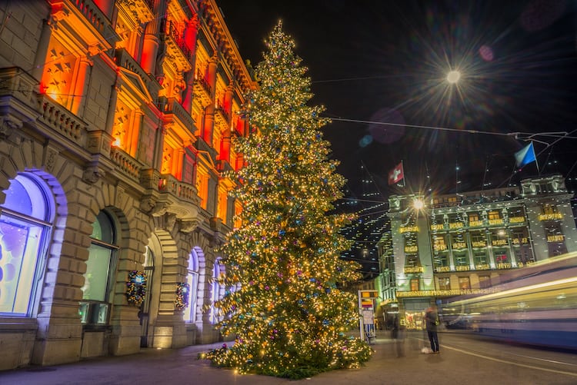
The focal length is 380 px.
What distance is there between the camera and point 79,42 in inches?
537

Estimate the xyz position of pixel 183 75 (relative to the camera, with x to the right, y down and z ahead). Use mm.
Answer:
(-6213, -6918, 22281)

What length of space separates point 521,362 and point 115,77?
17818mm

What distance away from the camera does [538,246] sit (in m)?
55.8

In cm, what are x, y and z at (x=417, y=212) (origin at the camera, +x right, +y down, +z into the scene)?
(2143, 333, 6262)

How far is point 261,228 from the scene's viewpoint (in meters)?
11.4

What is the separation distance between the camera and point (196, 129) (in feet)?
71.6

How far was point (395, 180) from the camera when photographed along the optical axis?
28562mm

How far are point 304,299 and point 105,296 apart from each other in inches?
344

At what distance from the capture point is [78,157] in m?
12.9

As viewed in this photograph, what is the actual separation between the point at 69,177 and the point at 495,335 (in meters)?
23.9

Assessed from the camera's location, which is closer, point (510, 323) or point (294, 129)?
point (294, 129)

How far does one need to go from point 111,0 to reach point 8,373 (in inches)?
552

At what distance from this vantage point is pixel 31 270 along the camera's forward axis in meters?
11.6

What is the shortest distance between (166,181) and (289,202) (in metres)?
8.49

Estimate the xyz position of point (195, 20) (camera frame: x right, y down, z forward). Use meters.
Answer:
(-5.77, -10.73, 23.45)

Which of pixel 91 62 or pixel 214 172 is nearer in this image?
pixel 91 62

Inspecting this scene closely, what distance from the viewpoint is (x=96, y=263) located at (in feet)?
47.2

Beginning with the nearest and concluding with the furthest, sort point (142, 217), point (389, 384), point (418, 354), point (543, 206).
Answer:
point (389, 384)
point (418, 354)
point (142, 217)
point (543, 206)

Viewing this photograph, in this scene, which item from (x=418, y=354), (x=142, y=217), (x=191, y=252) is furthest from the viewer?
(x=191, y=252)

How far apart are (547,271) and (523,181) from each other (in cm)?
5156

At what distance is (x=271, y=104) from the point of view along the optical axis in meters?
13.4

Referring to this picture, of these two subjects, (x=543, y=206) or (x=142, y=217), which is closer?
(x=142, y=217)
